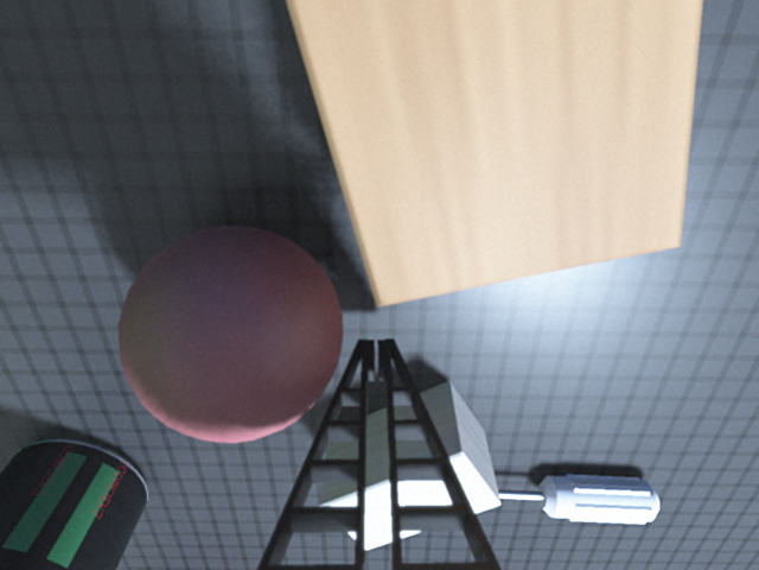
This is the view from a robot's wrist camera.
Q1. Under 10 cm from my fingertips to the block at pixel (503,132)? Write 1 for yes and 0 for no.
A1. 1

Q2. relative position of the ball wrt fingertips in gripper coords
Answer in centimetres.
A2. 3 cm to the left, then 3 cm up, then 4 cm back.

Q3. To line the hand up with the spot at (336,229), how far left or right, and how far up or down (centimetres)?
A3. 1 cm to the left, then 3 cm up.

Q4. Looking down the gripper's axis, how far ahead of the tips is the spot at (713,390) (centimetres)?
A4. 1 cm.

